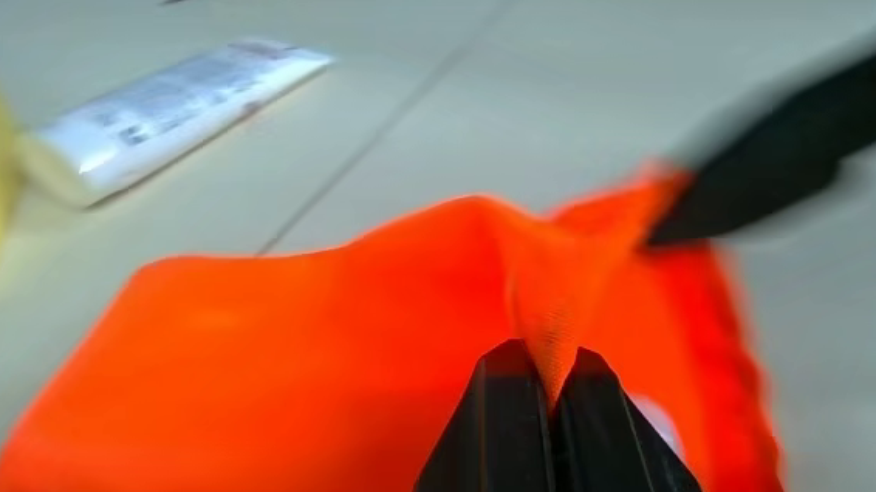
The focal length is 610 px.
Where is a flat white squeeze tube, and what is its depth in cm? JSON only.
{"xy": [166, 102], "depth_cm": 28.1}
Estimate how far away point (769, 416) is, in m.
0.185
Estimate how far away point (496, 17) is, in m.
0.407
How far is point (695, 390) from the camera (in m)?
0.185
